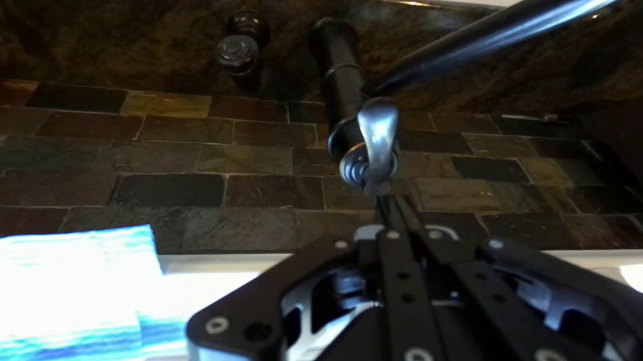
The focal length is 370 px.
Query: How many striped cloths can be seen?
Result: There is one striped cloth.
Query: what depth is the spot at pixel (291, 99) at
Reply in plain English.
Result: The depth at the spot at pixel (291, 99) is 49.9cm.
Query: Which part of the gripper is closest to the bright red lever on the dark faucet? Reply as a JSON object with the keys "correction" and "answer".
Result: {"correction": "The lever is silver, not bright red.", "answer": "The tips of the gripper's fingers are closest to it."}
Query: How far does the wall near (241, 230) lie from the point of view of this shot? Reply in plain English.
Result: The distance between the camera and the wall near (241, 230) comes out to 34.2cm.
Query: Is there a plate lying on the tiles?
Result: No, there isn't one.
